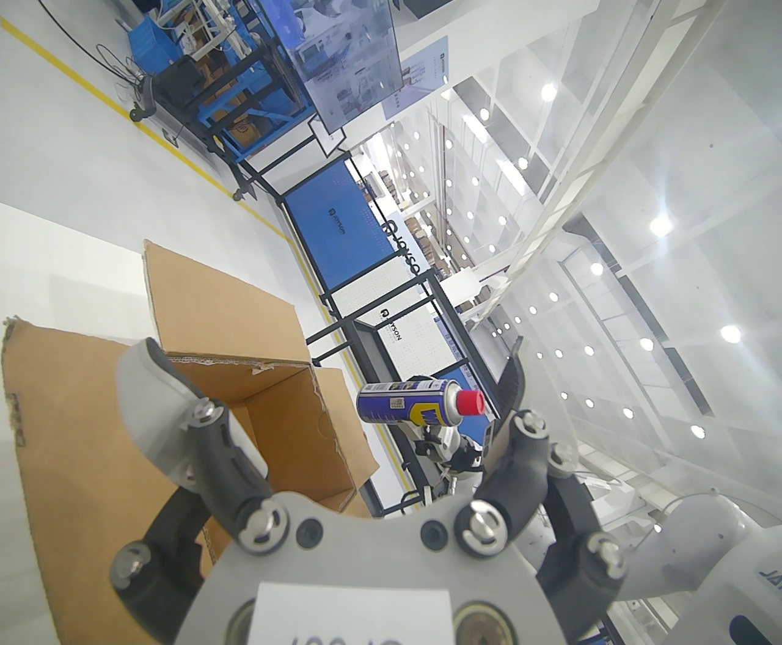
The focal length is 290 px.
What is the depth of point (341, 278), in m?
3.384
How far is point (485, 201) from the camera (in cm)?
553.5
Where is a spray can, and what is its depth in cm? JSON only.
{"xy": [438, 402], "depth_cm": 39.1}
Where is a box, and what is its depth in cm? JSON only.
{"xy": [93, 496], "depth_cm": 14.7}
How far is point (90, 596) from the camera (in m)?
0.120
